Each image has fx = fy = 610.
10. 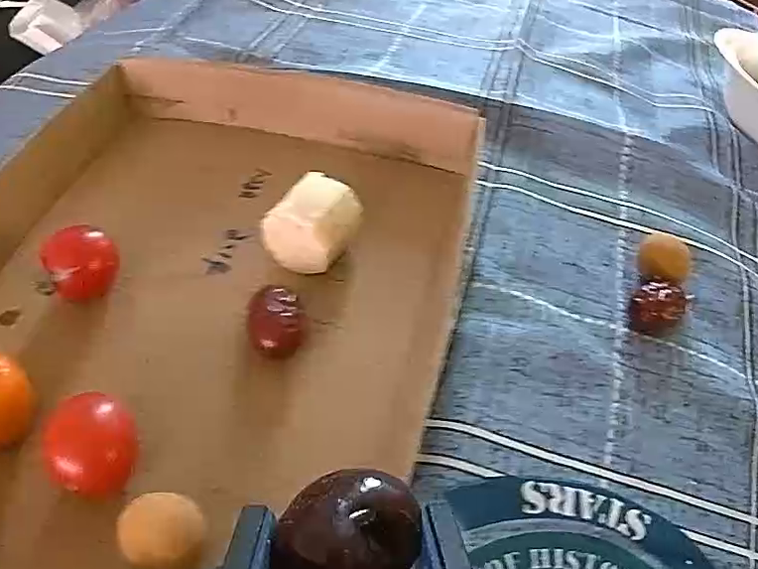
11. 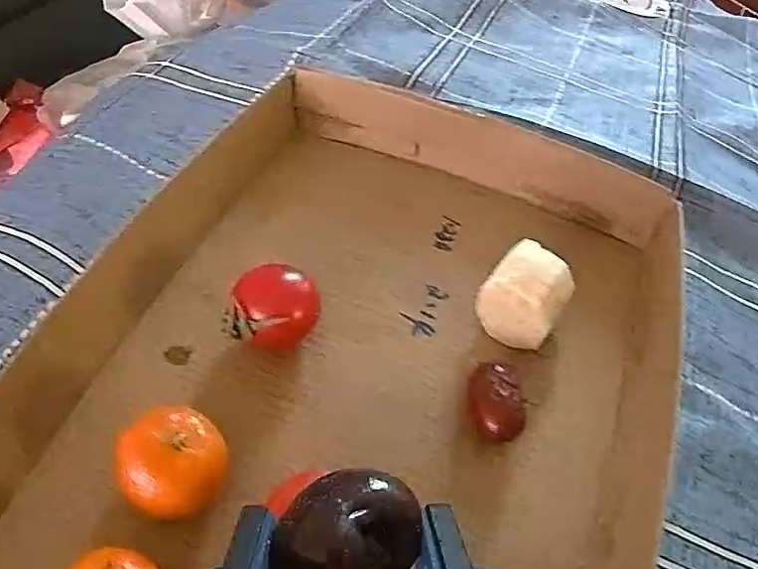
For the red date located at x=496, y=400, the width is 0.8 inches.
